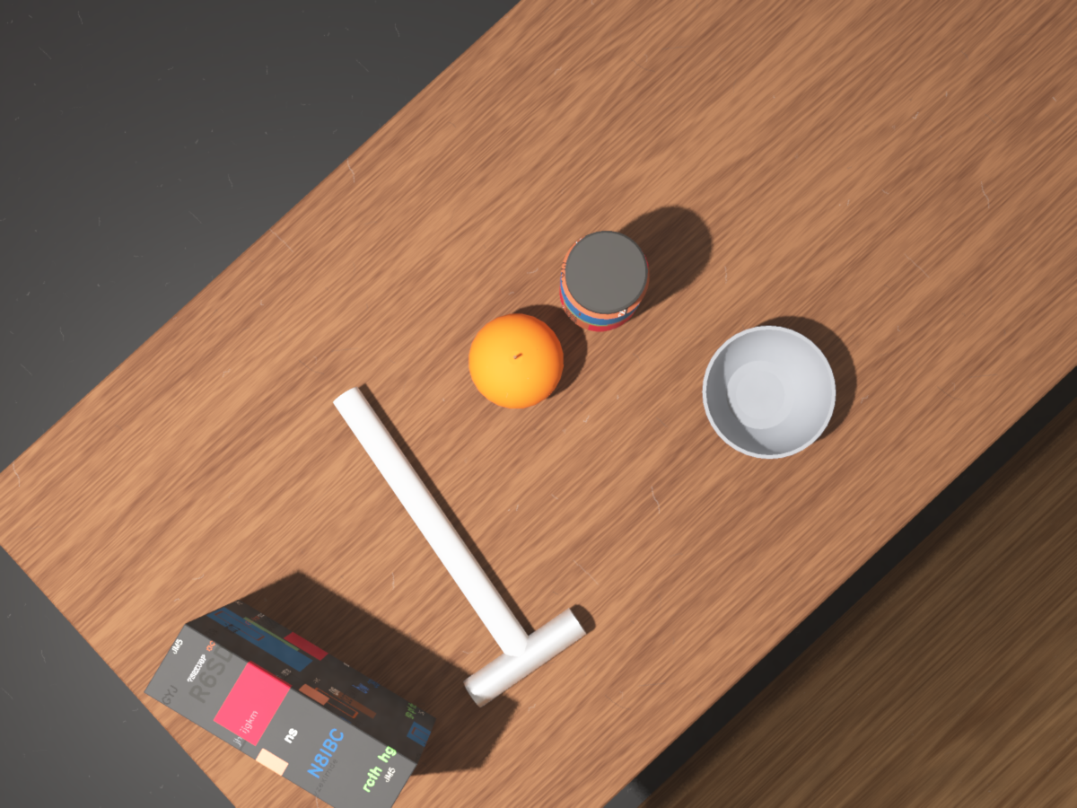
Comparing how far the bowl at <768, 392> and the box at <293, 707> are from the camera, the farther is the bowl.
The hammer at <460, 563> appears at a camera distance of 43.5 in.
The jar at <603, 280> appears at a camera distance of 39.8 in.
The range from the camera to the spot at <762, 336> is 43.6 in.
